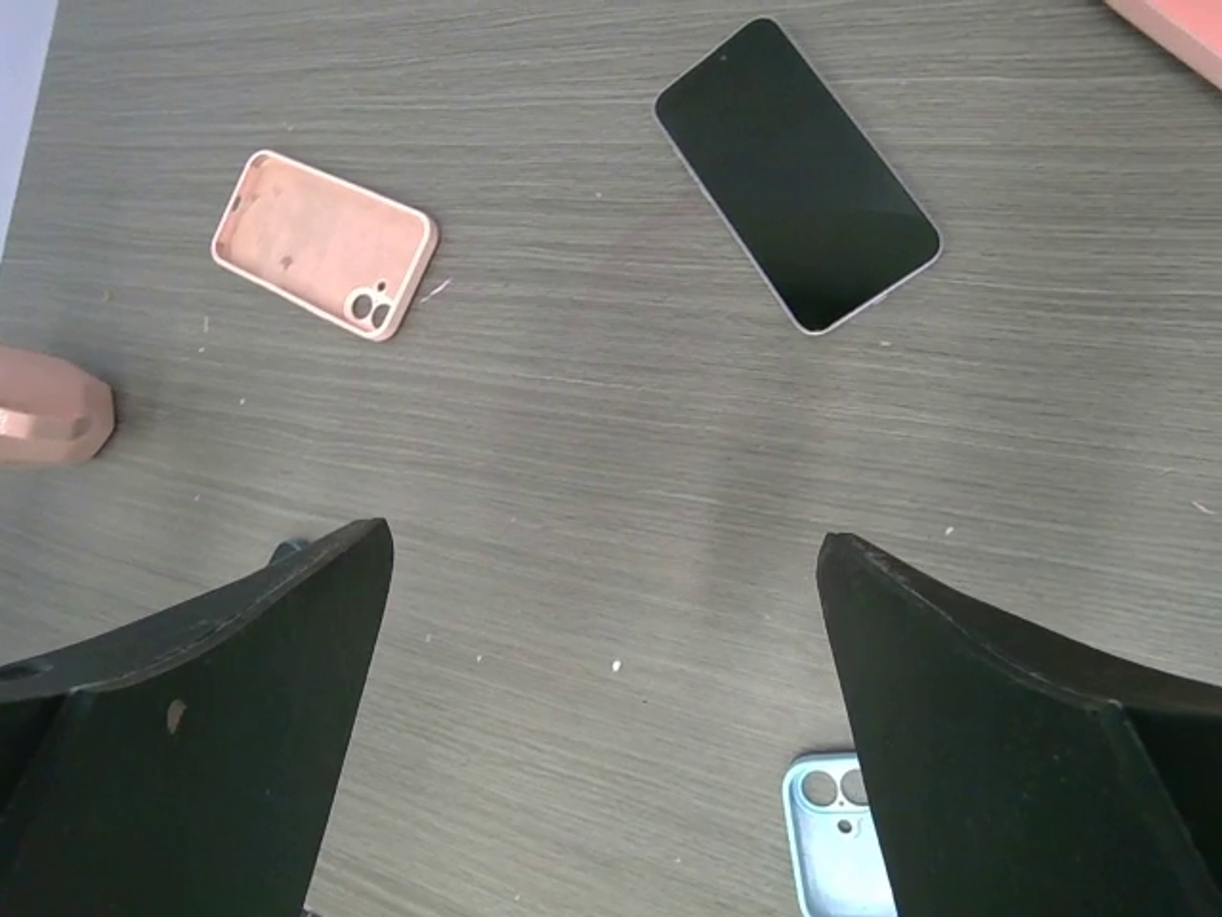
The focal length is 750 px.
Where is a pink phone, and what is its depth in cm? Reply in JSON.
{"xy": [346, 253], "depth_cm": 46.6}
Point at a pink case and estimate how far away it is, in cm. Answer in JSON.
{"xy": [58, 411], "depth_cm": 48.4}
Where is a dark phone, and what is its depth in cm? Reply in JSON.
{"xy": [833, 230], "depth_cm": 35.7}
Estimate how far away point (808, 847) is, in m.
0.34
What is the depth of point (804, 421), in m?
0.36
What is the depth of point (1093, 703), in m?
0.07
